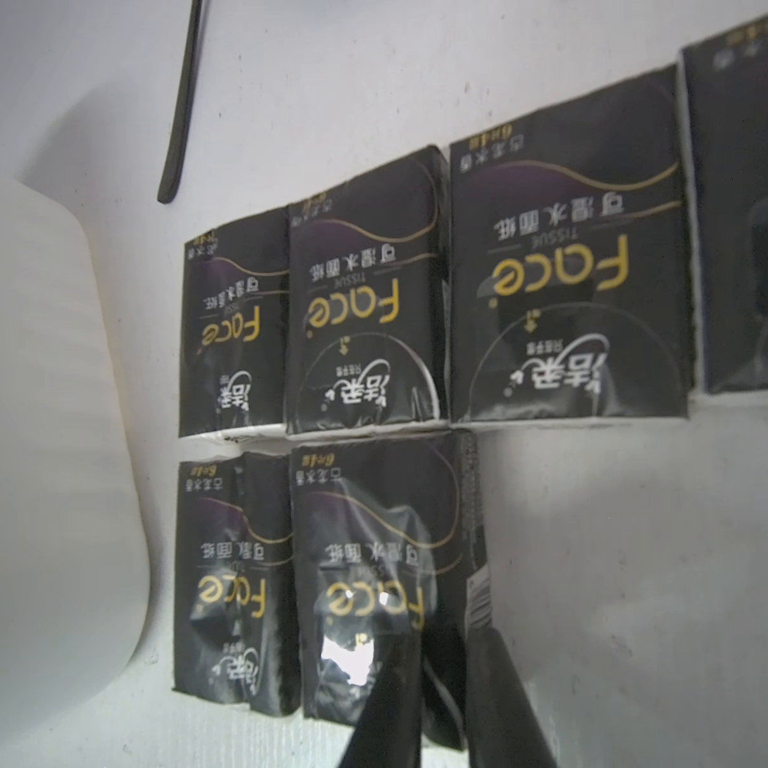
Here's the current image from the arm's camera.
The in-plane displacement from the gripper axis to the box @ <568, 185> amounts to 2.6 centimetres right and 8.5 centimetres up.
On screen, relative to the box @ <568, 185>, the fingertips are lower.
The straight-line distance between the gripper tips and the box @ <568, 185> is 9.3 centimetres.
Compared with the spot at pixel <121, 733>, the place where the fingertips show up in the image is higher.
